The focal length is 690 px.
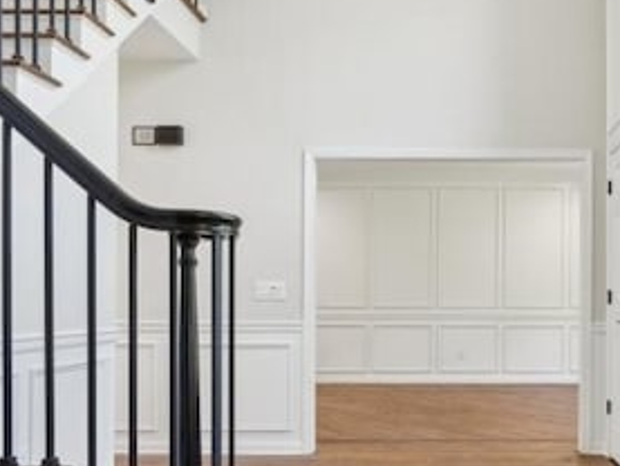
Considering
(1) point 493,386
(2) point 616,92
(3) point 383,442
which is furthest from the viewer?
(1) point 493,386

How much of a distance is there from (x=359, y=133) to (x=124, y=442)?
2.63 meters

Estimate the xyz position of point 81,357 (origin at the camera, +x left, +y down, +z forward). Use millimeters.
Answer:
(1053, 609, 3599)

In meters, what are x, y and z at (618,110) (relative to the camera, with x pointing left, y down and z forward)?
(-1.89, -0.76, 4.05)

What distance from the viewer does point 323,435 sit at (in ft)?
17.1

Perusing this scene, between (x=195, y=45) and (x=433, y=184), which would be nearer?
(x=195, y=45)

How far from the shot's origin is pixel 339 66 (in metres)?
4.85

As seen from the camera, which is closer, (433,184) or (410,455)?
(410,455)

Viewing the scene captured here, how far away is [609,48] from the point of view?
4327 mm

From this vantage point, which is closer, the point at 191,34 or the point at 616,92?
the point at 616,92

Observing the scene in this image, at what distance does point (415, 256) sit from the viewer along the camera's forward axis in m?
8.22

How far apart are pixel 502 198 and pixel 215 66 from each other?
429 centimetres

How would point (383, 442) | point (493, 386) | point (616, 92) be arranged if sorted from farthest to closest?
1. point (493, 386)
2. point (383, 442)
3. point (616, 92)

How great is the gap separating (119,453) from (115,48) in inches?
105

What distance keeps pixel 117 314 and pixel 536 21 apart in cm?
343

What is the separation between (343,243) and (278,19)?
378 centimetres

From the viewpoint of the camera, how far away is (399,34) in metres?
4.79

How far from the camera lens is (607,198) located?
4.32 meters

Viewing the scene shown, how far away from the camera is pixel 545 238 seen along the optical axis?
799 cm

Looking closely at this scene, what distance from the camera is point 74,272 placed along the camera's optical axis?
349cm

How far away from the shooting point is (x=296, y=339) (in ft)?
15.5

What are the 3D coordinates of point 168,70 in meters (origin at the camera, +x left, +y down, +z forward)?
(0.88, -1.05, 5.05)

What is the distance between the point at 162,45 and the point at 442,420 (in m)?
3.46
